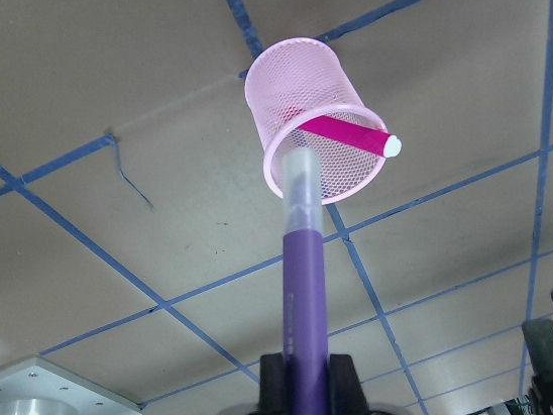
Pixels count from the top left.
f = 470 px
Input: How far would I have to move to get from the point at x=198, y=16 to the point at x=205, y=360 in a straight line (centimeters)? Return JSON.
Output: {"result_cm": 52.6}
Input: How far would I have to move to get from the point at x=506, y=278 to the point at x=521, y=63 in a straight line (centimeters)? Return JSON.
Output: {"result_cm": 38.0}
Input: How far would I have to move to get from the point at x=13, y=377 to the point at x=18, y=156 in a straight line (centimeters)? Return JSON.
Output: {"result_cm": 37.4}
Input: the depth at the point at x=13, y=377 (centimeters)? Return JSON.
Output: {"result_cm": 60.3}
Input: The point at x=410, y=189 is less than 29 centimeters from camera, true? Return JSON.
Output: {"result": false}
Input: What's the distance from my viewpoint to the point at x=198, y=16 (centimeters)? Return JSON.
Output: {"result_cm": 32.1}
